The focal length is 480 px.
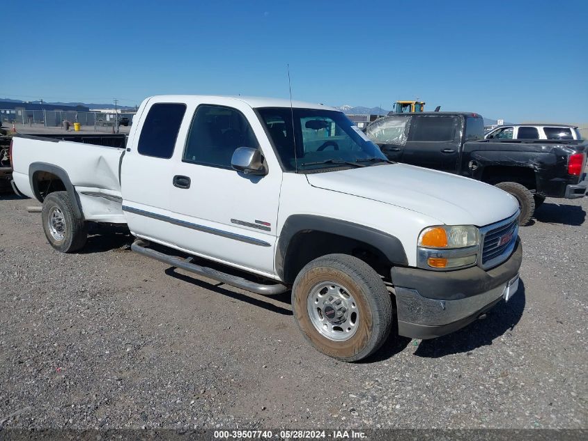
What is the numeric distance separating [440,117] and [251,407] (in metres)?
7.90

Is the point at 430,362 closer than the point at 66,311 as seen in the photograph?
Yes

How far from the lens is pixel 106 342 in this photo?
394 cm

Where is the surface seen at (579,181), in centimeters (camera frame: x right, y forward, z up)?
(484, 818, 66)

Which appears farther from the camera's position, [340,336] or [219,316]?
[219,316]

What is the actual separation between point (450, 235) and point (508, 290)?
91 centimetres

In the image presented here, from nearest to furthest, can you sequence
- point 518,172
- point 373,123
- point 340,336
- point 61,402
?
point 61,402
point 340,336
point 518,172
point 373,123

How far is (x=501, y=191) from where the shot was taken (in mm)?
4322

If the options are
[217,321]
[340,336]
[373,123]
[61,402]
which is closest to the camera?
[61,402]

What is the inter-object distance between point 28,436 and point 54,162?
3951 mm

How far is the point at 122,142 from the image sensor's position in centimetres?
749

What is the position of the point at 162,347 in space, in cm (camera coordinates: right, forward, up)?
(-106, 390, -103)

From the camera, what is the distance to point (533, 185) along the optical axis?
878 cm

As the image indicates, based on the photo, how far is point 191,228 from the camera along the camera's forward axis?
4546mm

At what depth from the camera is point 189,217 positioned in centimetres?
454

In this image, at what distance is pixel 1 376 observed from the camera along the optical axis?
3.39 m

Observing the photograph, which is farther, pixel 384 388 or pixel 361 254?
pixel 361 254

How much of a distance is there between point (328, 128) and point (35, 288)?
3.46 m

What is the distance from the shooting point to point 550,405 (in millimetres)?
3214

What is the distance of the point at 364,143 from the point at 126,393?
126 inches

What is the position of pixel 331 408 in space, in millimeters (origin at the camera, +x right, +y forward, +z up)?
(249, 3158, -1233)

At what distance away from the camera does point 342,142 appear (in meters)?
4.72

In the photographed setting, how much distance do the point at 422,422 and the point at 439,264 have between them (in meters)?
1.02
